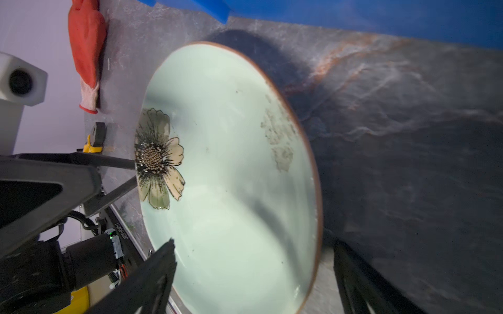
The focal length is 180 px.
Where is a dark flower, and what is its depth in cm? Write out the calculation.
Pixel: (158, 149)
Edge pixels: (156, 110), (162, 208)
Size in pixels = √((162 − 156)² + (208 − 110)²) = 98 px
True size ≈ 9.8 cm
Depth = focal length × true size / size in pixels = 180 × 9.8 / 98 = 18.0 cm
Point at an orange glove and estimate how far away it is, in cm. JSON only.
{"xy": [86, 20], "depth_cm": 27.6}
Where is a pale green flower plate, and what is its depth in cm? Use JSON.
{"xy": [228, 174], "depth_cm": 13.0}
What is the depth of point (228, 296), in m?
0.131
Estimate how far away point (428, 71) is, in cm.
7.0
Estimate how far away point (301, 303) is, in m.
0.086
